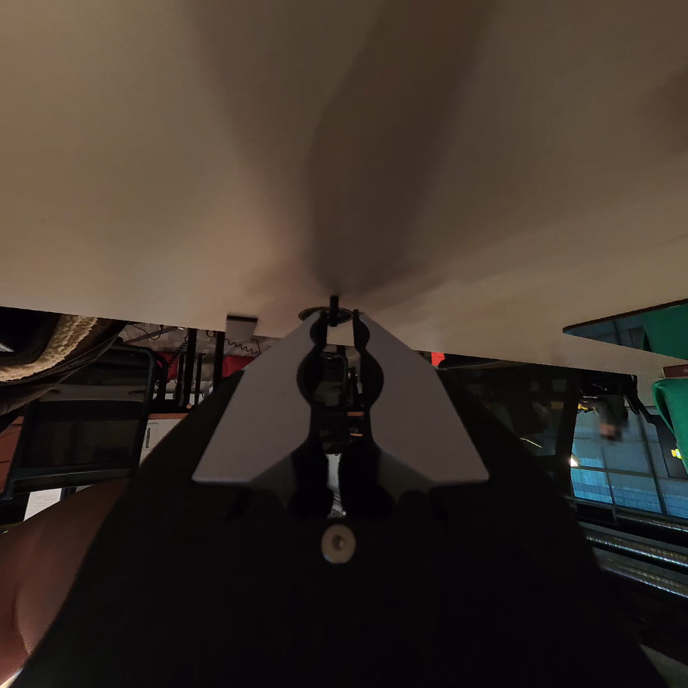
pixel x=0, y=625 depth value	0.19m
depth of pixel x=121, y=465	1.41m
depth at pixel x=190, y=376	2.04m
estimated depth of pixel x=102, y=180	0.08m
